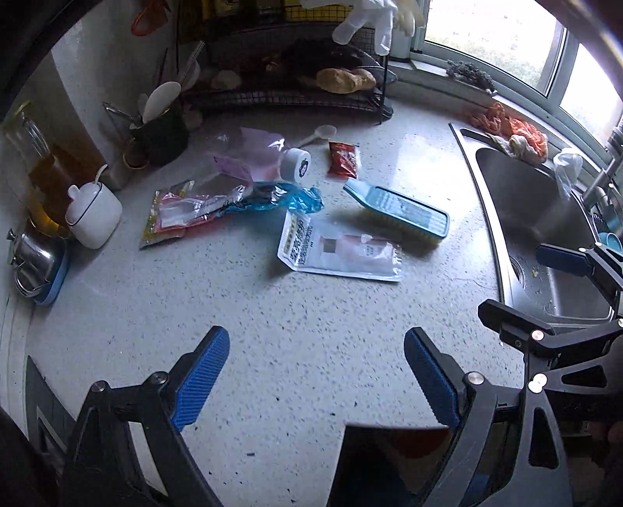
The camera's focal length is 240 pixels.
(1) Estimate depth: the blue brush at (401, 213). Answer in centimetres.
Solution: roughly 22.6 centimetres
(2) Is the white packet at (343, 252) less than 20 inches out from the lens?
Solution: yes
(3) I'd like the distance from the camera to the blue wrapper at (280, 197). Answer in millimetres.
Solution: roughly 232 millimetres
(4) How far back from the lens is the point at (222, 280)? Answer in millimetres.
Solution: roughly 215 millimetres
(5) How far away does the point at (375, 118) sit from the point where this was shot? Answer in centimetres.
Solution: roughly 36.8 centimetres
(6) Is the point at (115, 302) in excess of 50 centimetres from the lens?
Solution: no
